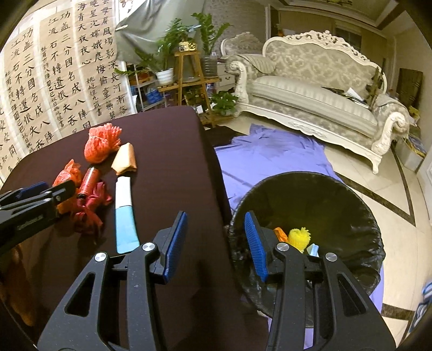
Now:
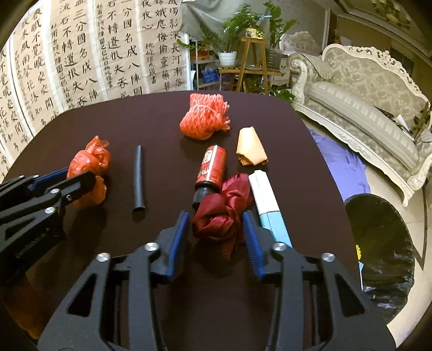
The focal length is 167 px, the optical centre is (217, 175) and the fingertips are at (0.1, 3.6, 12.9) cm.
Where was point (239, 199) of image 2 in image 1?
[94, 200]
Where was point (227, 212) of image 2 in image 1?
[84, 209]
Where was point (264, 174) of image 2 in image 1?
[127, 178]
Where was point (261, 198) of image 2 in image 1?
[118, 197]
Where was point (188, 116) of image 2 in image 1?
[86, 147]
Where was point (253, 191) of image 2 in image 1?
[115, 193]
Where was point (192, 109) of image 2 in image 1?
[88, 141]
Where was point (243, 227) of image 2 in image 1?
[102, 219]
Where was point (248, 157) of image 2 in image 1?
[115, 168]
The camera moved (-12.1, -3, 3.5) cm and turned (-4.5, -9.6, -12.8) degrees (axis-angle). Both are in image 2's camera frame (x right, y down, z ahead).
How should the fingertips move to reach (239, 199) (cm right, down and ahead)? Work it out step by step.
Same point in image 1: (94, 200)
Lens distortion: too large to triangulate
Estimated depth ≈ 12.6 cm
Right of the camera = (x - centre x) · depth / focal length = (239 - 217) · 12.6 / 167 = 1.7 cm
Down from the camera = (y - centre y) · depth / focal length = (199 - 175) · 12.6 / 167 = 1.8 cm
From the fingertips = (right, down, depth) - fingertips = (1.7, 1.8, 12.6) - (0.1, 3.6, 12.9) = (1.6, -1.8, -0.3) cm
If I closed now, would that point be between the fingertips? maybe
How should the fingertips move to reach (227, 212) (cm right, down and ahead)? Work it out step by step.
Same point in image 1: (84, 209)
Lens distortion: too large to triangulate
Estimated depth ≈ 11.4 cm
Right of the camera = (x - centre x) · depth / focal length = (227 - 217) · 11.4 / 167 = 0.7 cm
Down from the camera = (y - centre y) · depth / focal length = (212 - 175) · 11.4 / 167 = 2.5 cm
From the fingertips = (right, down, depth) - fingertips = (0.7, 2.5, 11.4) - (0.1, 3.6, 12.9) = (0.6, -1.1, -1.5) cm
If I closed now, would that point be between the fingertips? maybe
